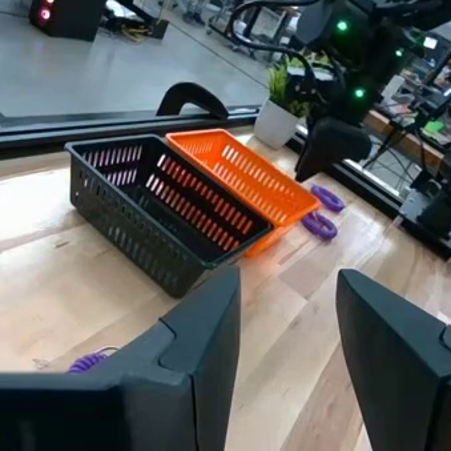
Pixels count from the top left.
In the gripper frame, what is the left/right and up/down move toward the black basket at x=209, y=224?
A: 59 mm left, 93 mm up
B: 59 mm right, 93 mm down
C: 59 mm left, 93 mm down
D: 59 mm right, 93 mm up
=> C: 59 mm left, 93 mm down
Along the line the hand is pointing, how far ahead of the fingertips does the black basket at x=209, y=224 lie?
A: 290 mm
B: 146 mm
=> A: 290 mm
